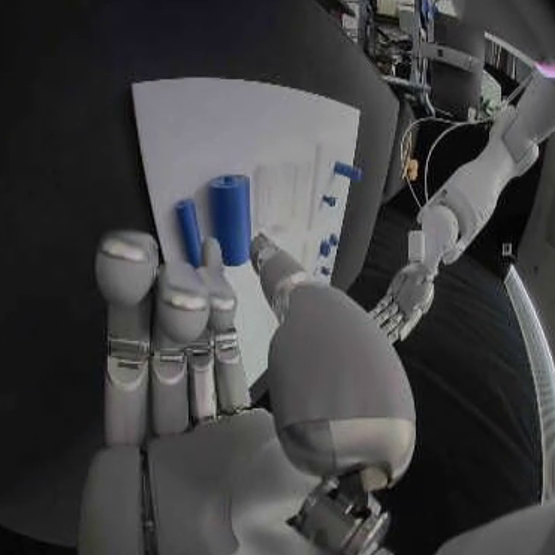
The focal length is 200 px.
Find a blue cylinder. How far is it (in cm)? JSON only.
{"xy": [229, 195], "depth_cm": 14.8}
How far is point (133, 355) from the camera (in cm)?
7.8
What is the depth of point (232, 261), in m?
0.180
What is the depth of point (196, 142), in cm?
13.7
